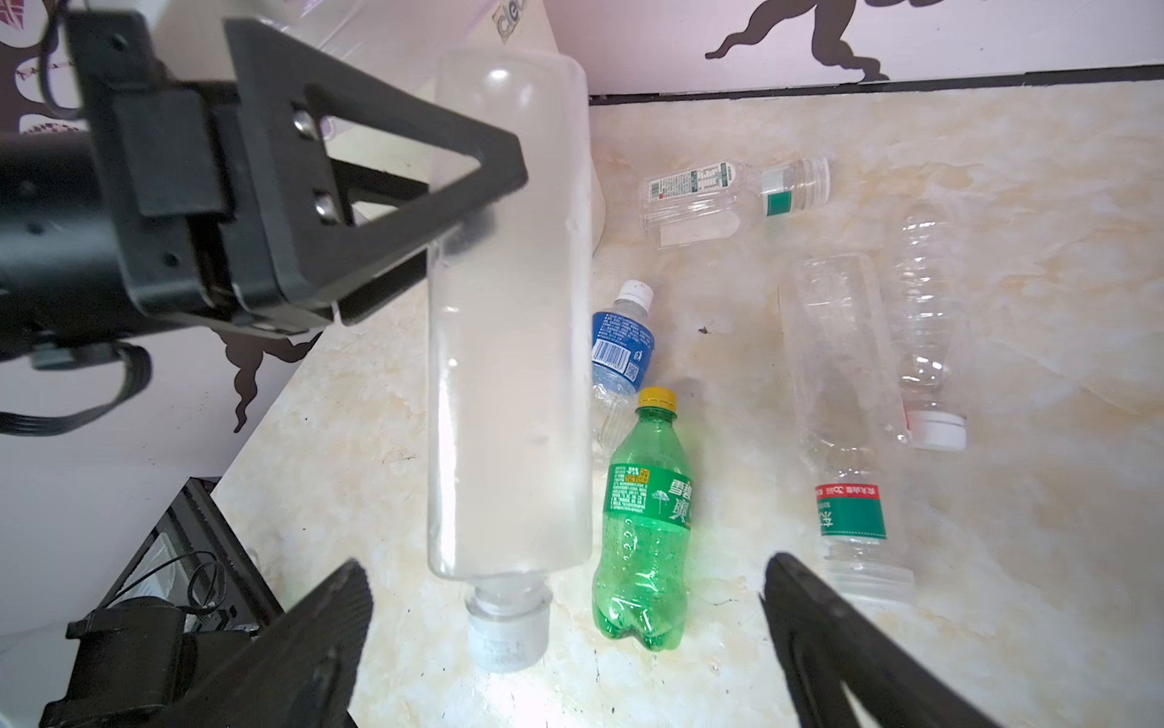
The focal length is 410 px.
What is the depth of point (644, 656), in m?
0.282
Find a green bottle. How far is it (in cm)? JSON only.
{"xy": [640, 589], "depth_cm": 25.3}
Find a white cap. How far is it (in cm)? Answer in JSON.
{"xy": [935, 428], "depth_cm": 26.0}
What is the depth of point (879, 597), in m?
0.215
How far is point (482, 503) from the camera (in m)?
0.149
